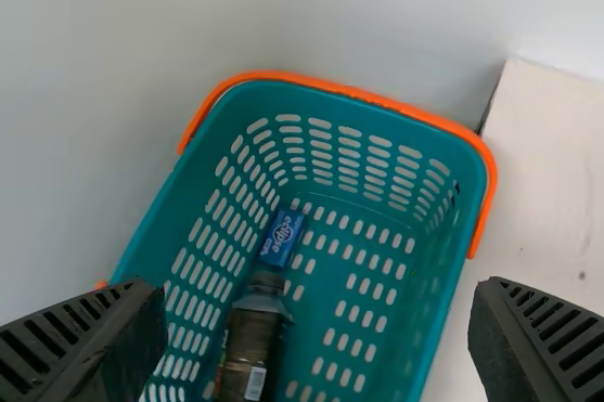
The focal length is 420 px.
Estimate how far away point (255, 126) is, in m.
0.444
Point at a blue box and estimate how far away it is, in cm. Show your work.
Pixel: (285, 229)
Edge pixels: (271, 264), (292, 210)
Apparent size = √((292 − 271)² + (264 − 210)²) = 58 px
Actual size ≈ 7.6 cm
Distance = focal length × actual size ÷ apparent size = 420 × 7.6 ÷ 58 = 55.0 cm
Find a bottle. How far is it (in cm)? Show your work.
Pixel: (258, 318)
Edge pixels: (225, 340), (282, 355)
Apparent size = √((282 − 225)² + (355 − 340)²) = 59 px
Actual size ≈ 6.3 cm
Distance = focal length × actual size ÷ apparent size = 420 × 6.3 ÷ 59 = 44.8 cm
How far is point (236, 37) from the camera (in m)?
0.519
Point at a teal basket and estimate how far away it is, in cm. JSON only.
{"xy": [386, 178], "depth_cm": 49.6}
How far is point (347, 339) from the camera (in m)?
0.517
